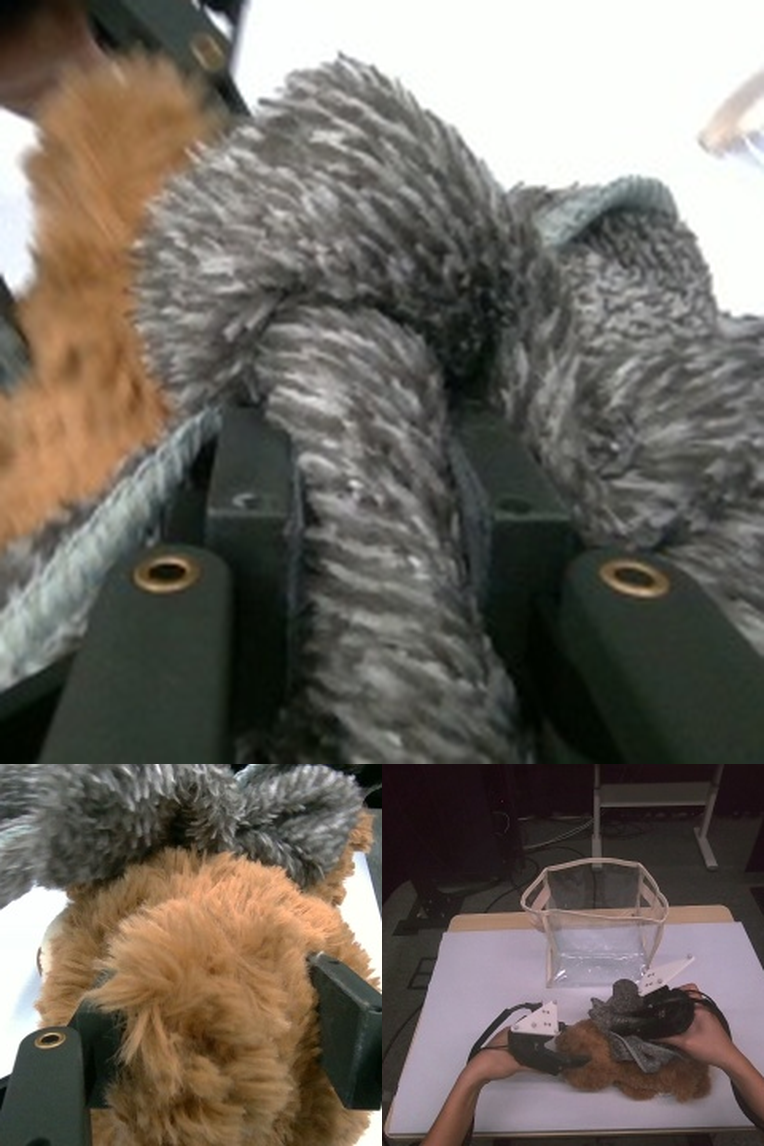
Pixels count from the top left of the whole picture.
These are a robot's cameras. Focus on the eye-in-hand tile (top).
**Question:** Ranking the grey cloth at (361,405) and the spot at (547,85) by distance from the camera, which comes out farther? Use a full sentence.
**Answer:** From the camera's viewpoint, the farther of the grey cloth at (361,405) and the spot at (547,85) is the spot at (547,85).

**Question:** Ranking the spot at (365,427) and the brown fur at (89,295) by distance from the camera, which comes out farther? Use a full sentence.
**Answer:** From the camera's viewpoint, the farther of the spot at (365,427) and the brown fur at (89,295) is the brown fur at (89,295).

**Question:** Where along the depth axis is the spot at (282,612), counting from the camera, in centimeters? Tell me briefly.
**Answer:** The spot at (282,612) sits 7.0 centimeters from the camera.

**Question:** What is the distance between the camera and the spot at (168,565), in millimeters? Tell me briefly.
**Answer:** The spot at (168,565) is at a depth of 66 millimeters.

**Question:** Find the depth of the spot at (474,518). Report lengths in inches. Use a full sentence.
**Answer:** From the lens, the spot at (474,518) is about 3.2 inches away.

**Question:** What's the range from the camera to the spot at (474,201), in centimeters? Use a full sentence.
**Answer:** The range from the camera to the spot at (474,201) is 9.0 centimeters.

